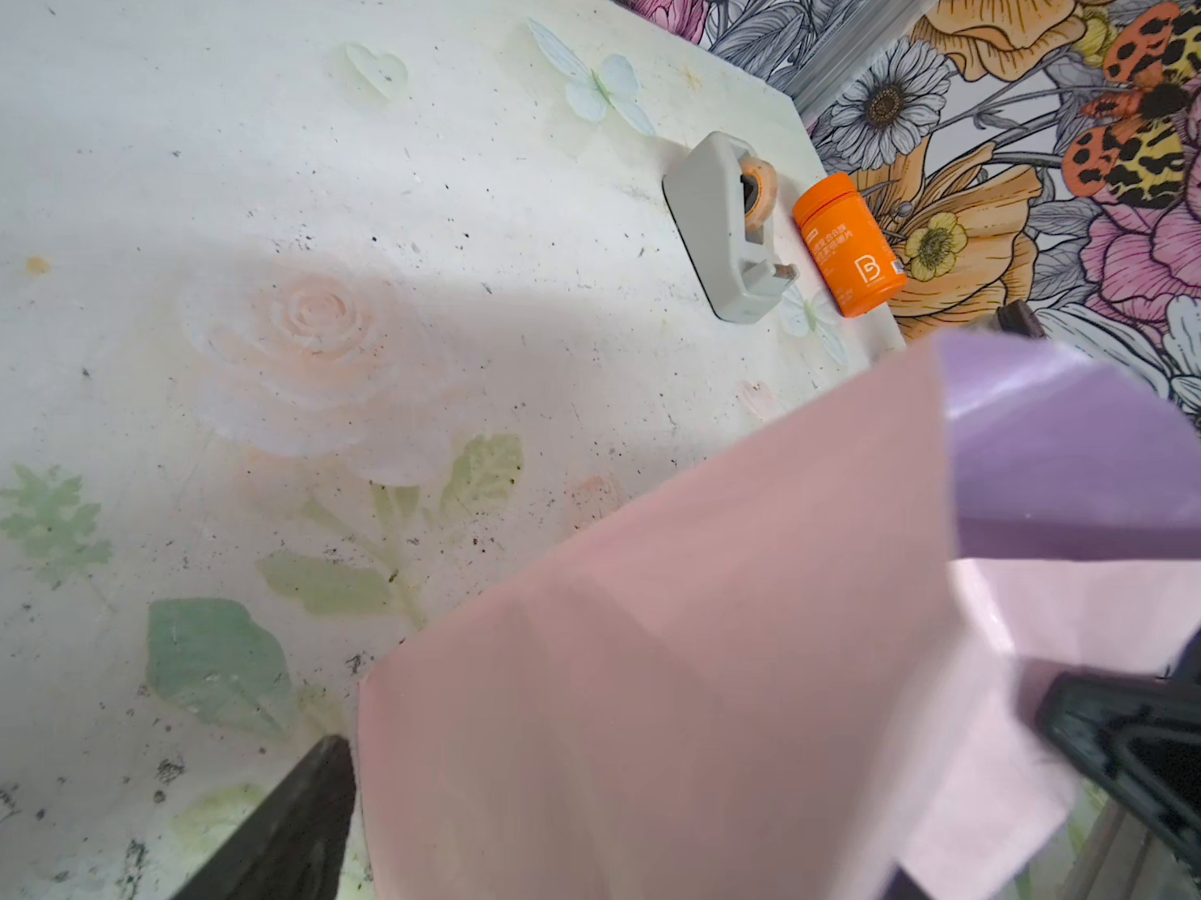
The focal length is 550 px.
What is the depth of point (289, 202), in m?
0.240
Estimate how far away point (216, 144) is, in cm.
23.2
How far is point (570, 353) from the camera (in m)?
0.298
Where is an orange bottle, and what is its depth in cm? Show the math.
Location: (863, 271)
Endpoints: (817, 183), (879, 304)
Span in the image = √((879 - 817)² + (304 - 183)²) = 136 px
Physical span ≈ 11.3 cm
Depth = focal length · physical span / span in the image = 550 · 11.3 / 136 = 45.7 cm
